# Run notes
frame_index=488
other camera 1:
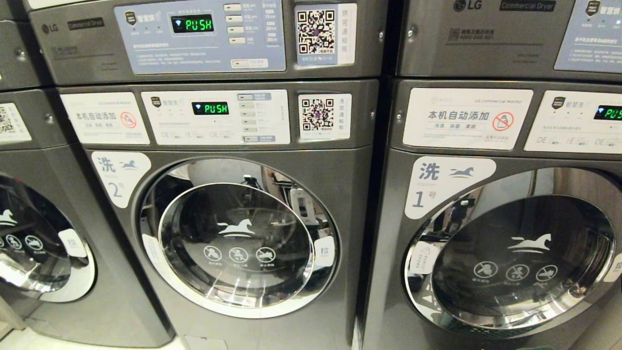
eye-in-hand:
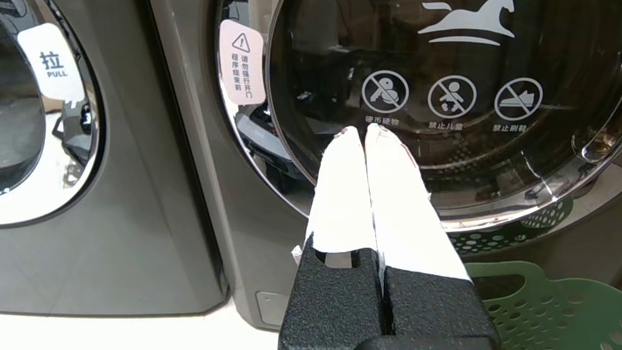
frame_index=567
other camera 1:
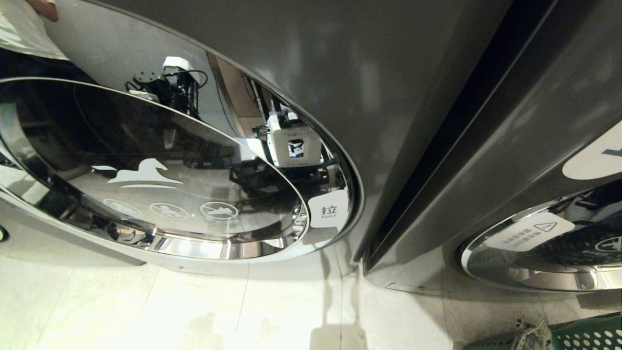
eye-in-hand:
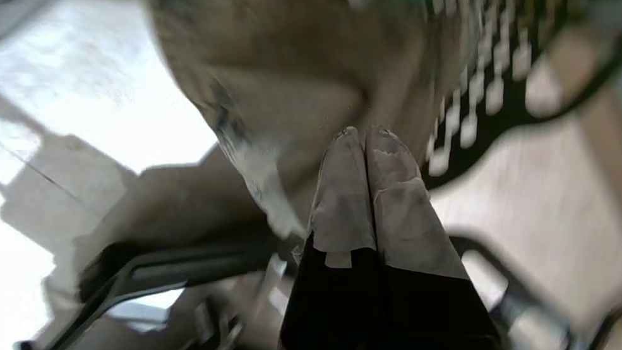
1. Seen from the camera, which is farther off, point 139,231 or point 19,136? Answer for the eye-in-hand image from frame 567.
Point 139,231 is the farther one.
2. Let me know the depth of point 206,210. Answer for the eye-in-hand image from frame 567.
68.8 cm.
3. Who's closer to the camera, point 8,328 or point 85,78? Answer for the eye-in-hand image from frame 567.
Going with point 85,78.
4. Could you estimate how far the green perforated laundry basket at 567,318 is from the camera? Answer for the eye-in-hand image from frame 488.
62.3 cm, roughly.
